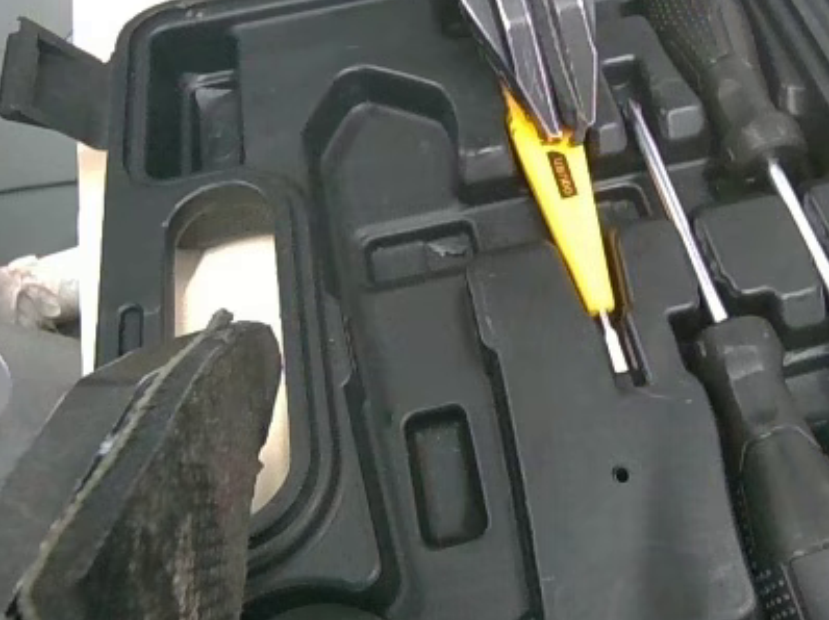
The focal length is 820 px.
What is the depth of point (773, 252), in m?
0.186
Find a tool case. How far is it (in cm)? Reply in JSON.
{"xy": [496, 550], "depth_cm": 16.3}
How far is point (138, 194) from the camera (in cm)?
19.7
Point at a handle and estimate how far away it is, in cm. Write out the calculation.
Position in the image: (696, 13)
Edges: (687, 78), (752, 41)
Span in pixels = sqrt((752 - 687)^2 + (78 - 41)^2) = 75 px
Physical span ≈ 2.0 cm
Distance = focal length * physical span / span in pixels = 820 * 2.0 / 75 = 21.9 cm
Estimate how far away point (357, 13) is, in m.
0.237
